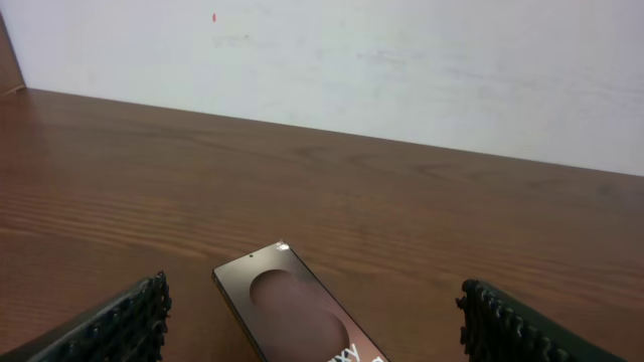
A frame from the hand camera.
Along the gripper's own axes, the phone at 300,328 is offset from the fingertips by 2 cm left, 15 cm down and 11 cm forward.
